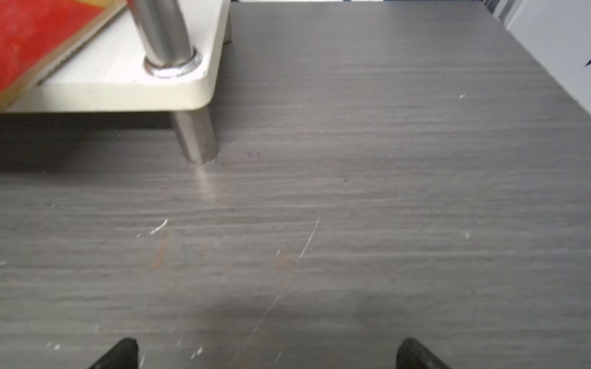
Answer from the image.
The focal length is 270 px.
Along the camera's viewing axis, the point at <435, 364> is 8.2 cm out.
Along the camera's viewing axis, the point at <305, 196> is 17.8 cm out.
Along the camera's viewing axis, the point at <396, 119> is 23.2 cm out.
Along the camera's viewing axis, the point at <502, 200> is 18.8 cm out.
